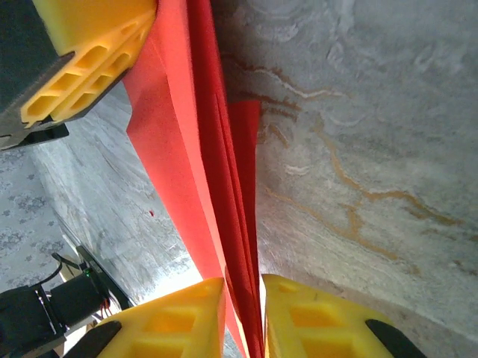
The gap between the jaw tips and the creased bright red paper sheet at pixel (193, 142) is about 2 inches.
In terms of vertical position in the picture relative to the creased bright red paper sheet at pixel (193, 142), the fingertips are further down.
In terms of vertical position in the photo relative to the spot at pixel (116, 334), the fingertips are further up.
